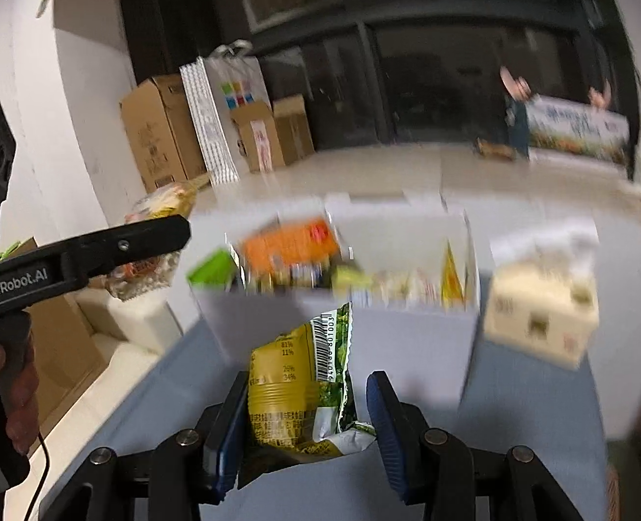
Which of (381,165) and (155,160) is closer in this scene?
(381,165)

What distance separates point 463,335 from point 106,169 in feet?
3.31

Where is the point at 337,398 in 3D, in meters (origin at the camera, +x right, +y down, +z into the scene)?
(0.006, 0.046, 0.093)

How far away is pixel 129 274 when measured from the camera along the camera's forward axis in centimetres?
13.6

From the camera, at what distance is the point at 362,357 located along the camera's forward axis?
0.843ft

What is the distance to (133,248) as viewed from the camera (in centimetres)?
11.7

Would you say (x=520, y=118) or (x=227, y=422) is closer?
(x=227, y=422)

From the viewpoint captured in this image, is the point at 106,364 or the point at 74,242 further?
the point at 106,364

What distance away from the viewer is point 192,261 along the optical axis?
67.5 centimetres

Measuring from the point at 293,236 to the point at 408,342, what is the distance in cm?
21.4

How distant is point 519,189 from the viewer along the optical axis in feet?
1.26

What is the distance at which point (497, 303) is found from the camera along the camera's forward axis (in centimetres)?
28.3

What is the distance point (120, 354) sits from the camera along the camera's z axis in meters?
0.81

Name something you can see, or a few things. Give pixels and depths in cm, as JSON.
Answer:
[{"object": "yellow-green snack packet", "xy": [299, 380], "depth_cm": 9.2}, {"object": "tissue pack", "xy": [540, 316], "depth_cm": 25.0}, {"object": "bun", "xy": [146, 269], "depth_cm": 14.1}, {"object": "orange packet", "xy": [290, 247], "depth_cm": 37.9}, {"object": "white box", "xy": [412, 342], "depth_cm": 22.6}]

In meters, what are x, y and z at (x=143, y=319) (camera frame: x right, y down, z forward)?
(-0.520, 0.159, 0.766)

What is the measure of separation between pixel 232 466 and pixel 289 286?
242 mm

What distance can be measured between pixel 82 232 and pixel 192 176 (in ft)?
1.71

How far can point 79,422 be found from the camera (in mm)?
544
